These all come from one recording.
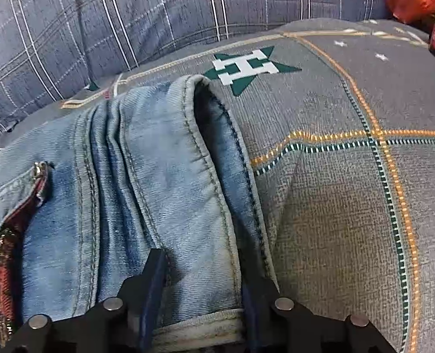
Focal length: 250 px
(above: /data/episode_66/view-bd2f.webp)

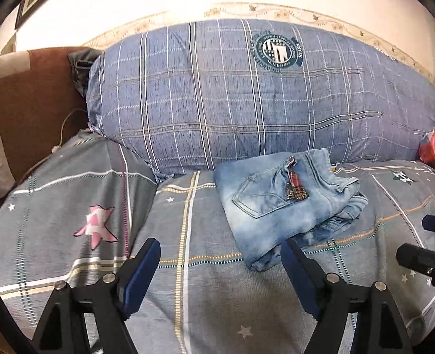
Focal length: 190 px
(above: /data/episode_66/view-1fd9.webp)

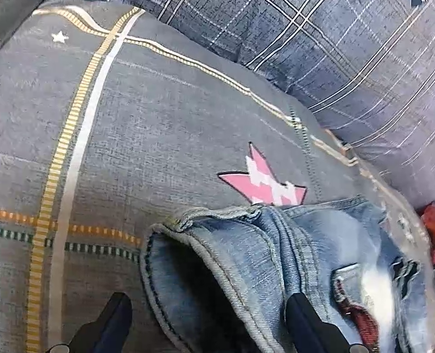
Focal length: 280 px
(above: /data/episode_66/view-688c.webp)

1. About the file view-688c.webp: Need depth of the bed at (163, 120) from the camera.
0.201 m
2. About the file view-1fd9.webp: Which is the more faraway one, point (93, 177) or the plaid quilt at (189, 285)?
point (93, 177)
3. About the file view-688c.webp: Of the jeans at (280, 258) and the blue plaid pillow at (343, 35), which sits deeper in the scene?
the blue plaid pillow
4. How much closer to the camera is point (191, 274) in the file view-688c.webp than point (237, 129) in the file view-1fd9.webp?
0.330 m
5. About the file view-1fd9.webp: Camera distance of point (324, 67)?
0.428 m
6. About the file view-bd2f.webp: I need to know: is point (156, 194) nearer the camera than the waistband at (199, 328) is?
no
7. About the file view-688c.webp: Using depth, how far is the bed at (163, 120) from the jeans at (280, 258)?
0.132 m
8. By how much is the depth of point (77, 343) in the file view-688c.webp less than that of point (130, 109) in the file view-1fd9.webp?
0.373 m
